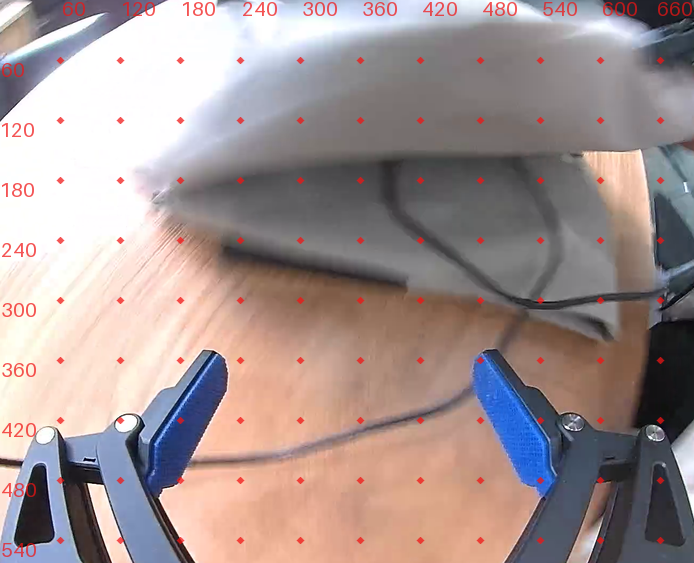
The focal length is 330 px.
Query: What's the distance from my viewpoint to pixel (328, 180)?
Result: The camera is 9.2 inches from pixel (328, 180).
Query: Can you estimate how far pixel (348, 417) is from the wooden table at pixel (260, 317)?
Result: I get 3.2 inches.
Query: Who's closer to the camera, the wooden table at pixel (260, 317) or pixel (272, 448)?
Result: That's pixel (272, 448).
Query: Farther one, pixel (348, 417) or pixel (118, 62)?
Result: Pixel (118, 62), it's more distant.
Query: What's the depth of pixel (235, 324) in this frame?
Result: Close to 7.7 inches.
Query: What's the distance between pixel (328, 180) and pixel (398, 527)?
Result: 9.7 inches
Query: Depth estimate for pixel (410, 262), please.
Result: Somewhere near 8.8 inches.
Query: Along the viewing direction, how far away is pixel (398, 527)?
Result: 6.6 inches or so.
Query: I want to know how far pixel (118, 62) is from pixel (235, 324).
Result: Just about 14.3 inches.
